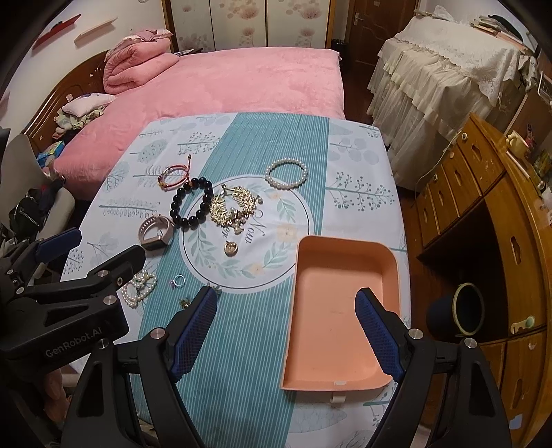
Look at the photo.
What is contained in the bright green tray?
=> The tray is peach-coloured rather than green, and it is empty.
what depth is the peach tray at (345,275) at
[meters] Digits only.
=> 0.280
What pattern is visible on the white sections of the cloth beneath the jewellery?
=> A grey floral pattern
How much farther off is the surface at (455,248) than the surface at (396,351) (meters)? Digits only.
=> 0.750
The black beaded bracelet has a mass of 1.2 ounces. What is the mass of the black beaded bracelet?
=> 1.2 ounces
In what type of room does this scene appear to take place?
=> The scene appears to take place in a bedroom.
